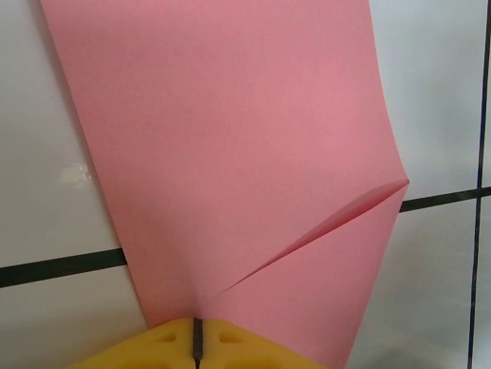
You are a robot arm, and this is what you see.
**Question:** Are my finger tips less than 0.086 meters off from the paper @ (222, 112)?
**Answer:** Yes

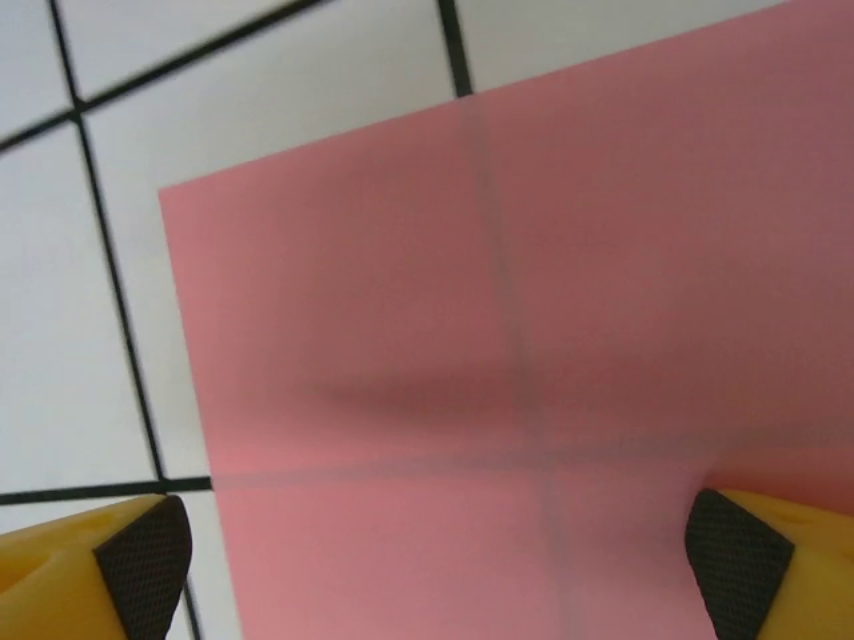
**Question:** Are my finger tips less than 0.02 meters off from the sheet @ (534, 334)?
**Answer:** No

